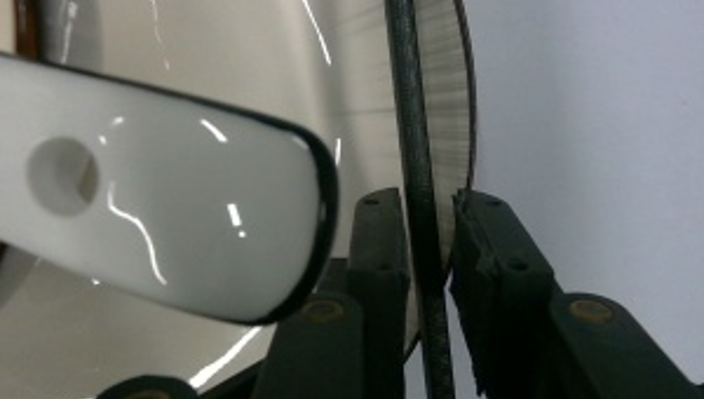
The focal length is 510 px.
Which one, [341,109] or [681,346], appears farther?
[681,346]

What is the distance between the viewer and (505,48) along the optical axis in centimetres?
13.3

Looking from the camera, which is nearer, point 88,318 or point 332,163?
point 332,163

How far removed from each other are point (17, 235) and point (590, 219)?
14.3 cm

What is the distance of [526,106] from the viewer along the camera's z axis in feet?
0.451

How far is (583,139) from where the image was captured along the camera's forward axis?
0.467ft

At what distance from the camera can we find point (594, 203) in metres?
0.147

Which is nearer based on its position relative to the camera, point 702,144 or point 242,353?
point 242,353

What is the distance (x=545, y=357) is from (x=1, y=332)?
116 mm

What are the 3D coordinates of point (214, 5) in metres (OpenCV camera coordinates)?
(-0.029, -0.041, 0.110)

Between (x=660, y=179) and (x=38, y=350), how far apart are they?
173 millimetres

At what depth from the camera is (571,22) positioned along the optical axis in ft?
0.443

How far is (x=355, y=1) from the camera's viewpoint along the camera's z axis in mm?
110

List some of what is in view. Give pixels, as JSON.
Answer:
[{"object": "black chopstick", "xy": [411, 156]}]

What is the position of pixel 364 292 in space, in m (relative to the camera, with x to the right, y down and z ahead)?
(0.002, 0.013, 0.073)

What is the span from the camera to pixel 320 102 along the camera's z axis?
0.115m

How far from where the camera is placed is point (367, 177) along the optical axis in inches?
4.63
